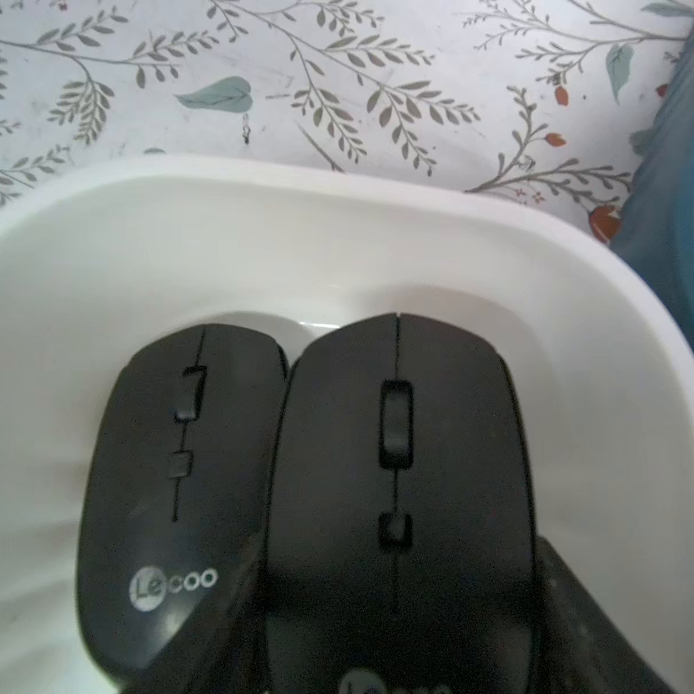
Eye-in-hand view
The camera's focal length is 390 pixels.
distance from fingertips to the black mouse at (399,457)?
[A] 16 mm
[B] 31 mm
B
